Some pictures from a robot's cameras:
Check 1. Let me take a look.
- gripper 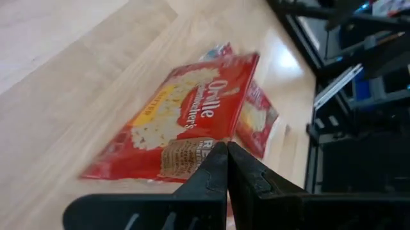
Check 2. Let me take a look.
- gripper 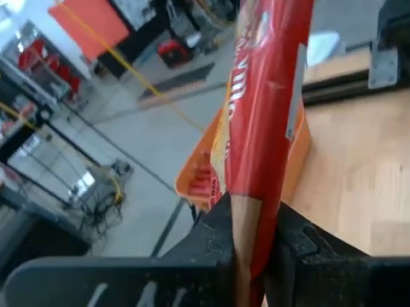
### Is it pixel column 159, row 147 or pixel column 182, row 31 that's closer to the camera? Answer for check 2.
Pixel column 159, row 147.

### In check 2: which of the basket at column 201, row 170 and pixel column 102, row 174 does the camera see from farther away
Pixel column 102, row 174.

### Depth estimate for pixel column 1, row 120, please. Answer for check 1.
143 mm.

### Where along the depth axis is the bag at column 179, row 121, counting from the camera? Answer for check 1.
152 mm.

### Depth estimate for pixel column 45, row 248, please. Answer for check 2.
2076 mm.

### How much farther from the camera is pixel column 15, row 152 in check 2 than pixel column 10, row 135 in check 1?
2371 mm.

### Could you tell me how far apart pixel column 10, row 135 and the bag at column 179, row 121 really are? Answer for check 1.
119 mm.

